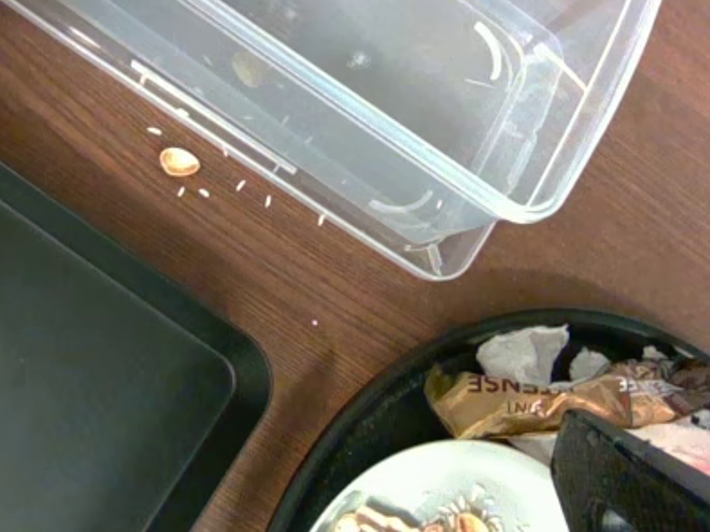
Which vertical edge of the frame is not the closest one to the gold wrapper, left or right?
Left.

Where should a robot be, right or left of the gold wrapper, to push it away from the side edge of the picture it's nearest?
Right.

